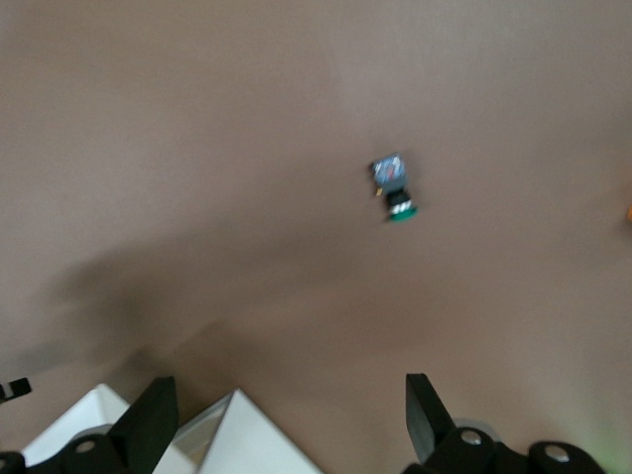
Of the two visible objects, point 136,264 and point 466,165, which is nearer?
point 466,165

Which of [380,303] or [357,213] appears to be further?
[380,303]

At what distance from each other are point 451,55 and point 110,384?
699mm

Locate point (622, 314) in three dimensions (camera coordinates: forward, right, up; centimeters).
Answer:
(51.5, 41.1, -10.3)

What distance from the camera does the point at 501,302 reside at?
1.731 feet

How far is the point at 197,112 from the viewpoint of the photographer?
49.1 centimetres

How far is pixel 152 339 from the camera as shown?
23.75 inches

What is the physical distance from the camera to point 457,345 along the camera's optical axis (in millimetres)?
554

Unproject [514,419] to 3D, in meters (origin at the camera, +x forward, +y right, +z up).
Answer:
(0.584, 0.302, -0.277)

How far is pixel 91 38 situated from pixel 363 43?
0.332 m

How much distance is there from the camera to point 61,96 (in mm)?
502

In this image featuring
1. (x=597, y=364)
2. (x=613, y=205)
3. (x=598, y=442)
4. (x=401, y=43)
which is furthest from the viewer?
(x=598, y=442)

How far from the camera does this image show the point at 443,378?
57.4cm

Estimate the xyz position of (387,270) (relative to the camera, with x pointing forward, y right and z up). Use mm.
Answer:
(530, 97, -46)

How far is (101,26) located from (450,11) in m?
0.411

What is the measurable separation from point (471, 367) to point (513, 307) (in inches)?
4.33

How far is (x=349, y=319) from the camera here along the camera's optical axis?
0.558m

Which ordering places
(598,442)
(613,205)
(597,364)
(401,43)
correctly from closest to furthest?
1. (401,43)
2. (613,205)
3. (597,364)
4. (598,442)

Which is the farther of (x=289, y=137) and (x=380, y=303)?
(x=380, y=303)

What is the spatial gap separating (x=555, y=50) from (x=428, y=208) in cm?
22.1

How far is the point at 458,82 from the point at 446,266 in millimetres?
230

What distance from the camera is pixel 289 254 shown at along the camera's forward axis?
1.763 feet

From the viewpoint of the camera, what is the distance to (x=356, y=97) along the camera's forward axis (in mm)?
467
